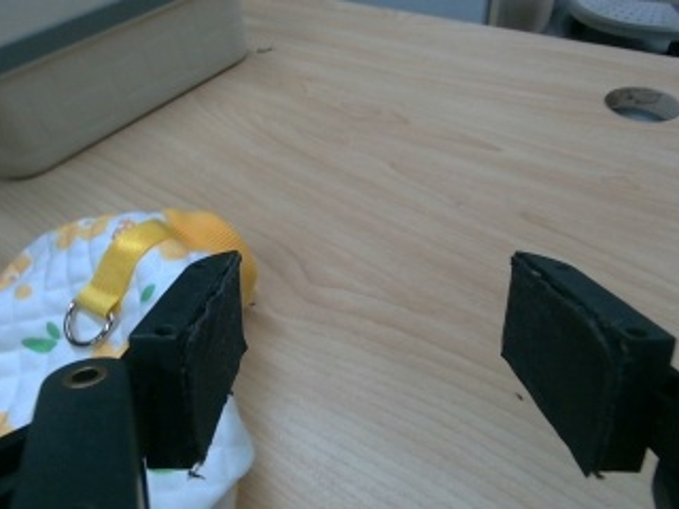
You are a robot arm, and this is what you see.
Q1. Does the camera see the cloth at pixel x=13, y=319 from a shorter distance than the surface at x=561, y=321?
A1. No

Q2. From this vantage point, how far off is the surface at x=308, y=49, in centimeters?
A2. About 44.4 centimeters from the camera.

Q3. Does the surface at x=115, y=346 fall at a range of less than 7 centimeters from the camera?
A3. No

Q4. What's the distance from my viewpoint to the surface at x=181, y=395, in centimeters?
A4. About 6.9 centimeters from the camera.

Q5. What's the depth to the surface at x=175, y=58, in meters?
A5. That's 0.377 meters.

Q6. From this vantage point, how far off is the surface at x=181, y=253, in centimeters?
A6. Roughly 18.0 centimeters.

